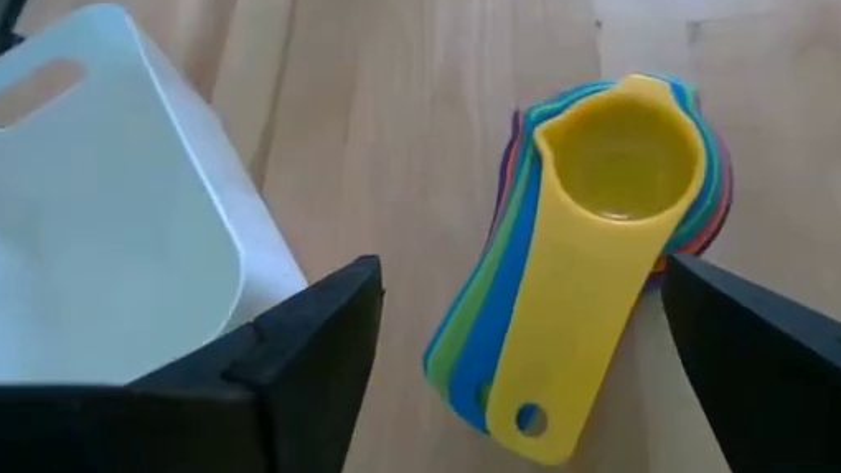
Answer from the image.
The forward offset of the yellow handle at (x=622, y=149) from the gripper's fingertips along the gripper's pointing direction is nine centimetres.
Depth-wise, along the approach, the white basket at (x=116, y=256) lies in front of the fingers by fifteen centimetres.
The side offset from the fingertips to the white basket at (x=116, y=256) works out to twenty centimetres to the left.
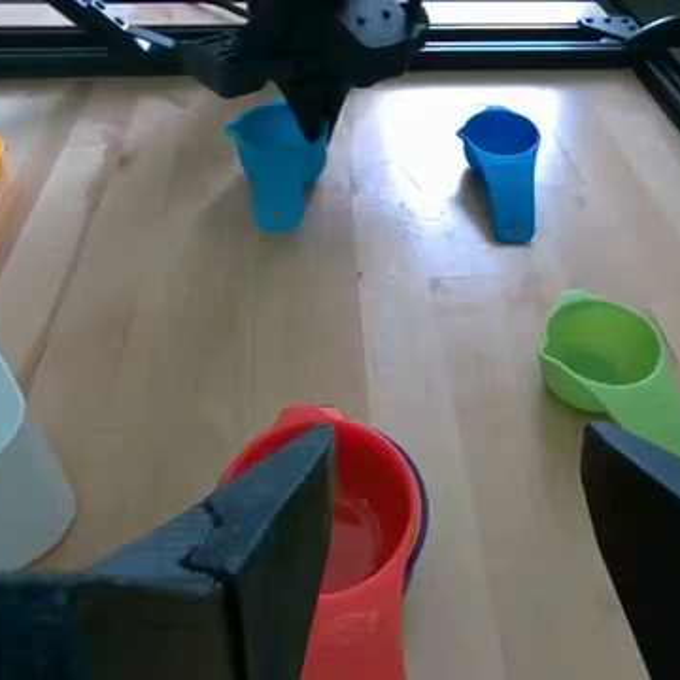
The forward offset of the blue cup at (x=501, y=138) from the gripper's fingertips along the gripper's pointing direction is forty-three centimetres.
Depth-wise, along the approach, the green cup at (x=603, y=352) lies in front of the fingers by twenty-three centimetres.
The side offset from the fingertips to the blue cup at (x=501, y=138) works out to seven centimetres to the right.
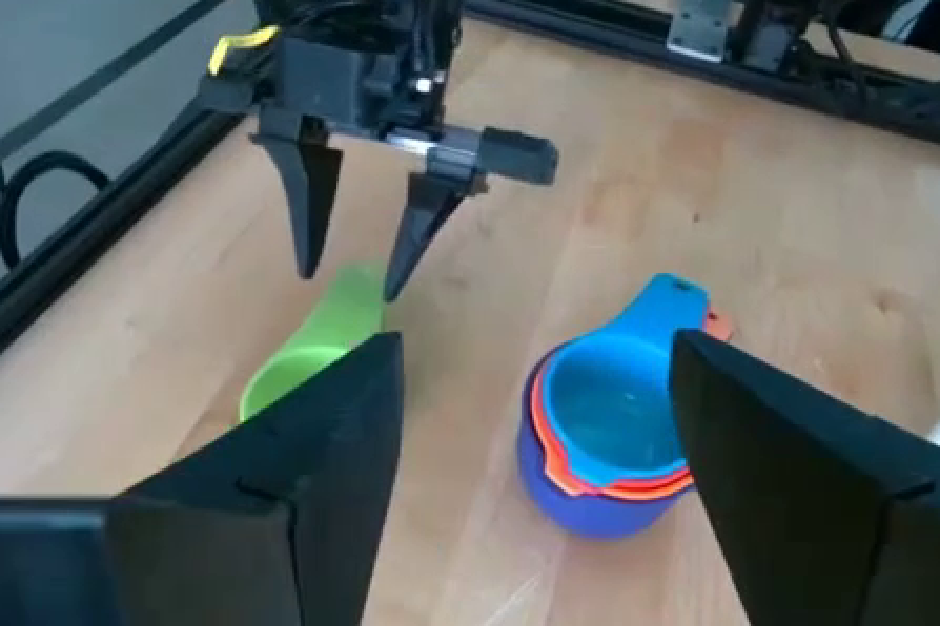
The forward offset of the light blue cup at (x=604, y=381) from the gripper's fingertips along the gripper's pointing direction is eighteen centimetres.
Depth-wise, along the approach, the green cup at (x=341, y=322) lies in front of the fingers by twenty-two centimetres.
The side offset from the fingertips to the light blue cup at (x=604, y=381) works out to five centimetres to the right.
